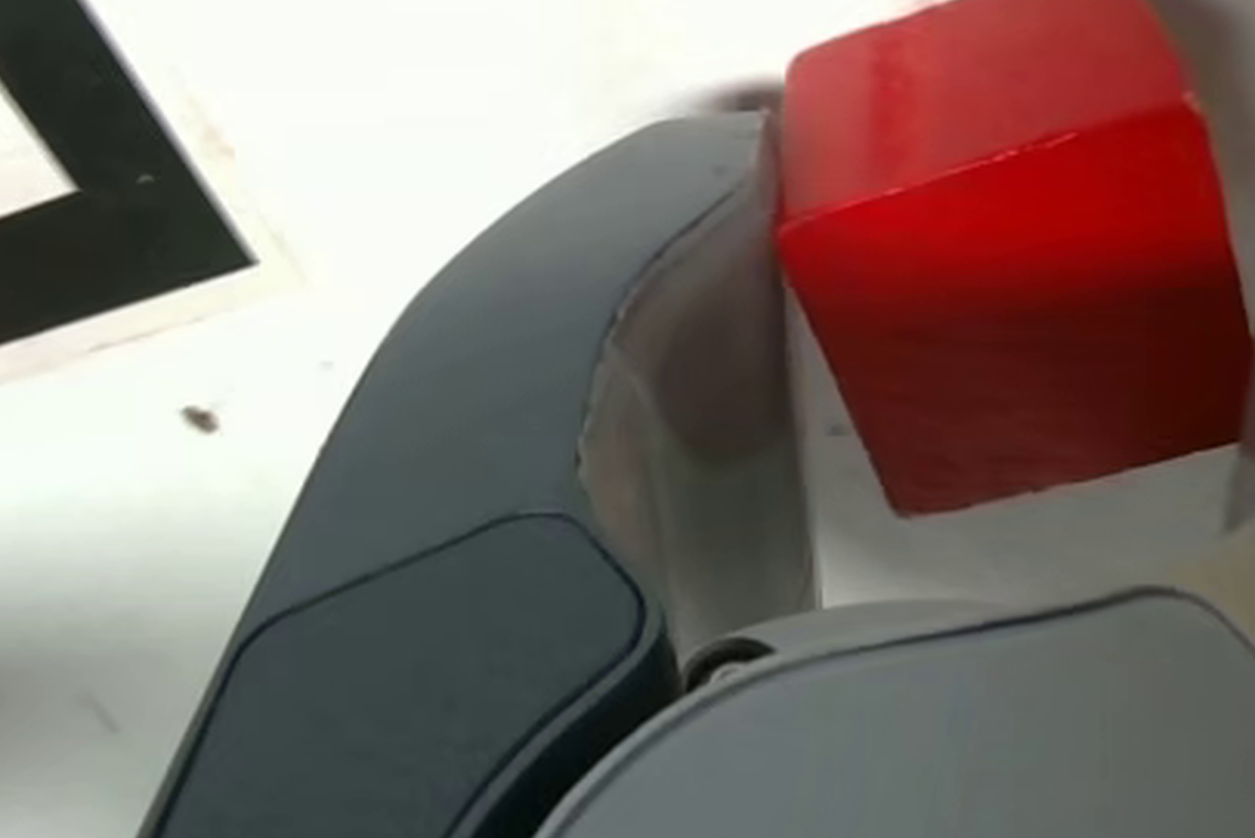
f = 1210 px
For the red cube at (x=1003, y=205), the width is 3.9 cm.
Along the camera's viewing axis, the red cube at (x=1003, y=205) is 10.8 cm out.
